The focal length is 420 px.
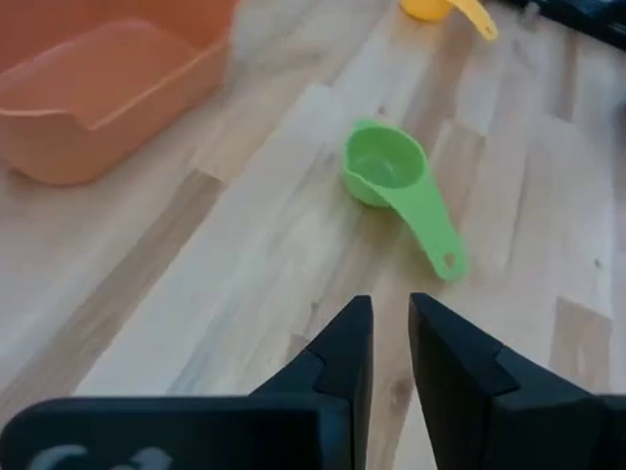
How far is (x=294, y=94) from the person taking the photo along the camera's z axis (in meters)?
0.411

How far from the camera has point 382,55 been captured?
47.2cm

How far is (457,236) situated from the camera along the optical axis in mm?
308

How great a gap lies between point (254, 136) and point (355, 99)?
0.117m

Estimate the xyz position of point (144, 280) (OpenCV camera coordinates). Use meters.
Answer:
(-0.107, 0.029, 0.278)

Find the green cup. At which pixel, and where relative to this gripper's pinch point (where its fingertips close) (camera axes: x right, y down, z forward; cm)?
(386,162), offset (4.2, -8.1, 24.4)

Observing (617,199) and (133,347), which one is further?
(617,199)

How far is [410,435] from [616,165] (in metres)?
0.376

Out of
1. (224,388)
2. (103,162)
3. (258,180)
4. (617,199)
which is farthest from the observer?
(617,199)

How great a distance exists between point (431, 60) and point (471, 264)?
0.900ft

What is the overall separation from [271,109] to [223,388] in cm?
25.3

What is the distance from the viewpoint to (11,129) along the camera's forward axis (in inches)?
9.90

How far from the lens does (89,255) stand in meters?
0.282

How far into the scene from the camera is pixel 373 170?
0.349m

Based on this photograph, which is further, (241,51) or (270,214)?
(241,51)

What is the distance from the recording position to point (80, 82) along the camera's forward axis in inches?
14.55

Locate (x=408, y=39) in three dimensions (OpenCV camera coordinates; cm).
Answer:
(11.5, -23.4, 49.9)

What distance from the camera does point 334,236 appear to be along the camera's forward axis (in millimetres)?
322
